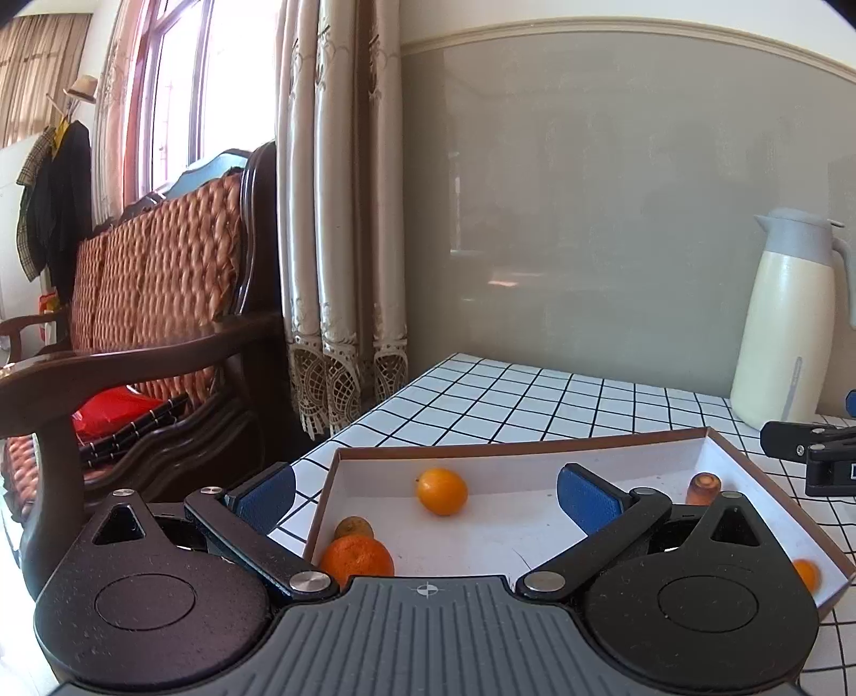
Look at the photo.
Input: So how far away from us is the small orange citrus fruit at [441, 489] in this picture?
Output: 274 mm
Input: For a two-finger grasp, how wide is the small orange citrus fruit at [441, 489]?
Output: 38 mm
